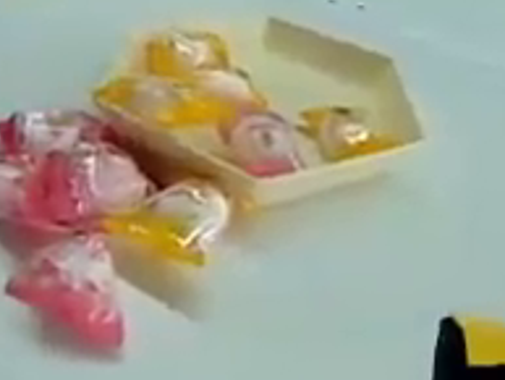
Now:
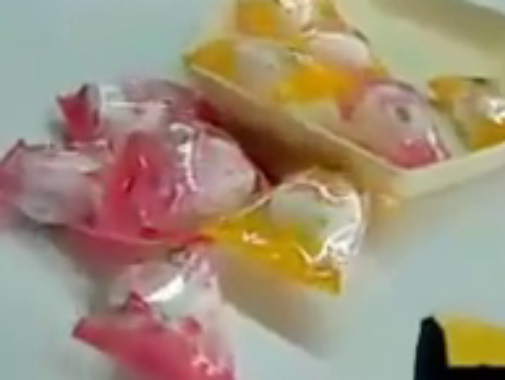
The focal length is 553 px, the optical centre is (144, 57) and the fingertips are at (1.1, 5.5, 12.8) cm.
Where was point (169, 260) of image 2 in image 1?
[75, 241]
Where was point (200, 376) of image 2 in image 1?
[97, 324]
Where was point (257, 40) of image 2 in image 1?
[154, 78]
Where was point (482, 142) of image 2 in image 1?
[337, 159]
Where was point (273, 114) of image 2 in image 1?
[160, 137]
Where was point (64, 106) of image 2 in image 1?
out of view
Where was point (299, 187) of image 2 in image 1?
[177, 192]
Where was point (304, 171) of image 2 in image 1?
[183, 180]
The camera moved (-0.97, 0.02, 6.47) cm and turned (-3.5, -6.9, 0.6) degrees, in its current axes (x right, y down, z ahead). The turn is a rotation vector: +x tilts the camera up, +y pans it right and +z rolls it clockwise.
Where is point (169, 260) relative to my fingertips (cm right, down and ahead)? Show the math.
Match in image 1: (75, 241)
Lens distortion: small
Without the rotation = (75, 241) rotated by (3.5, 6.9, -0.6) degrees = (144, 203)
Shift in y = 203 − 260 = -57 px
Pixels from centre = 203 − 57 = 146 px
Depth = (focal length × move down − pixels from centre × move ahead) ÷ shift = (553 × 0.02 − 146 × 6.47) ÷ (-57) = (11.06 − 944.62) ÷ (-57) = -933.56 ÷ (-57) = 16.4 cm
Right of the camera ≈ 0.8 cm
Down from the camera ≈ 6.3 cm
From the fingertips = (right, down, depth) − fingertips = (0.8, 6.3, 16.4) − (1.1, 5.5, 12.8) = (-0.3, 0.8, 3.6) cm
Between the fingers? no
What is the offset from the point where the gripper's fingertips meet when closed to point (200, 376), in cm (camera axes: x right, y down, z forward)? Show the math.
Match in image 1: (97, 324)
Lens distortion: too large to triangulate
Estimated depth ≈ 13.7 cm
Right of the camera ≈ 1.6 cm
Down from the camera ≈ 9.0 cm
From the fingertips = (right, down, depth) − fingertips = (1.6, 9.0, 13.7) − (1.1, 5.5, 12.8) = (0.5, 3.5, 0.9) cm
Between the fingers? no
